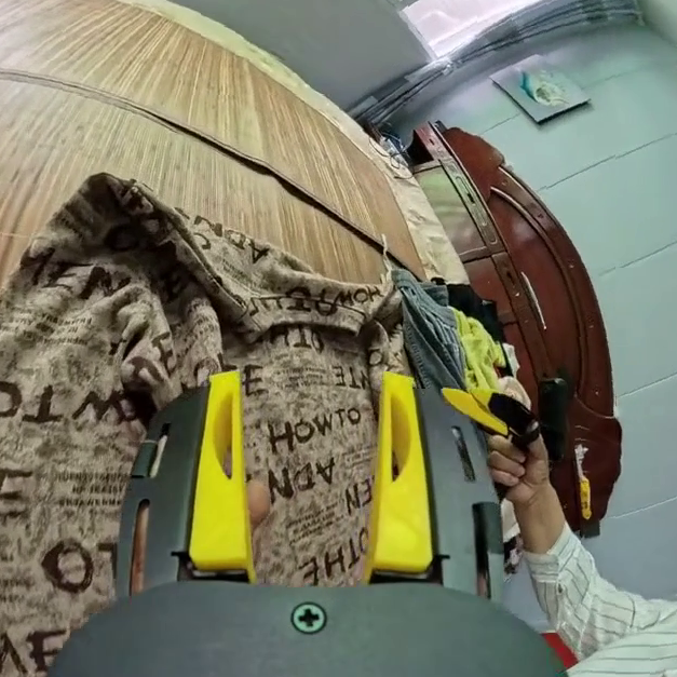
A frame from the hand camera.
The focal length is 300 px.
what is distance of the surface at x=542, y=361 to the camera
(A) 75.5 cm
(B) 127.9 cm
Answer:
B
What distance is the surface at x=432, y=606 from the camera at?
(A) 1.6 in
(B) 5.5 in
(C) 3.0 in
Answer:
A
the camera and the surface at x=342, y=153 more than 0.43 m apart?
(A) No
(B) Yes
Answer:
B
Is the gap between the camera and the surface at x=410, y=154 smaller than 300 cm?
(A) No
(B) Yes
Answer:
B
